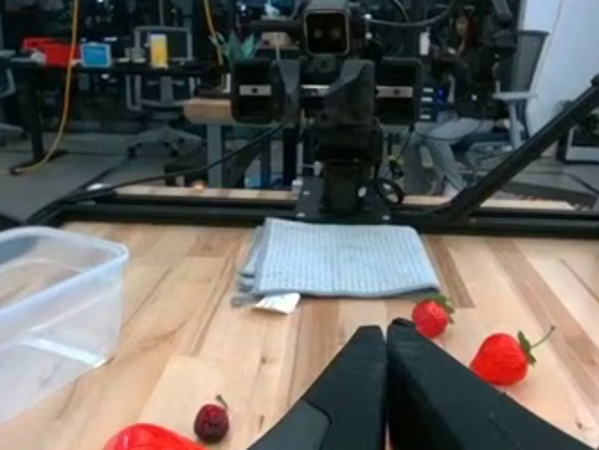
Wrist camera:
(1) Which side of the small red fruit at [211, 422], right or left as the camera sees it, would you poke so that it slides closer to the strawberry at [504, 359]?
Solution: left
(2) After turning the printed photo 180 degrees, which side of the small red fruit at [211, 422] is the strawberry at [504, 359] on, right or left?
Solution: left
